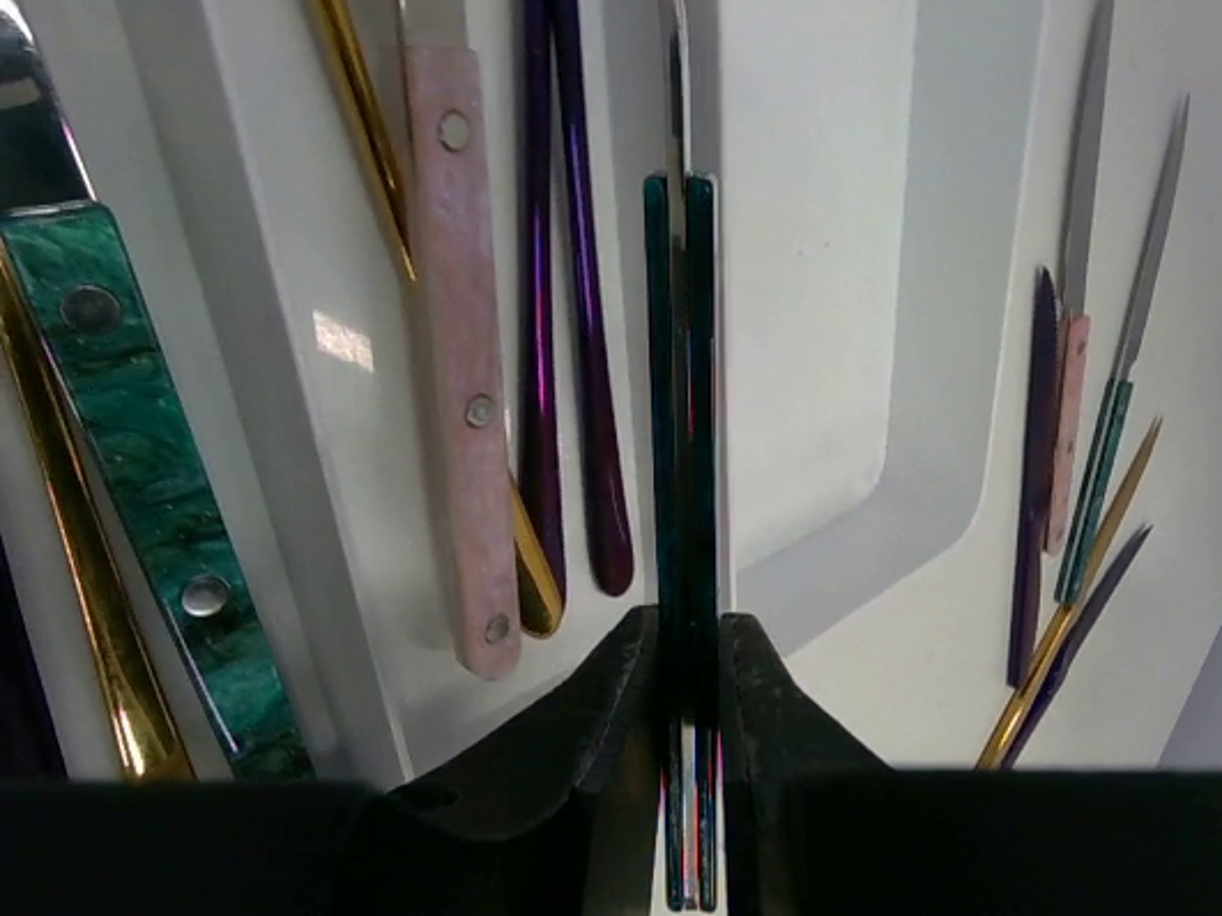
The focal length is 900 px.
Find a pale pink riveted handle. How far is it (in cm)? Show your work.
Pixel: (461, 350)
Opposite edges: (434, 45), (482, 678)
Size in the image = √((482 - 434)² + (678 - 45)²) = 635 px
Actual size ≈ 11.3 cm
Distance from the camera = focal length · actual size / size in the image = 900 · 11.3 / 635 = 16.0 cm
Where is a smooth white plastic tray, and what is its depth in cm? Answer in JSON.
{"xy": [806, 235], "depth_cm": 22.5}
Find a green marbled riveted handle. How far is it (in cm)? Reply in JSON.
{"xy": [139, 443], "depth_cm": 12.2}
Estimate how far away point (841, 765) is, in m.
0.081
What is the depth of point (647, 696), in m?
0.121
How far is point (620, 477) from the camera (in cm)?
20.1
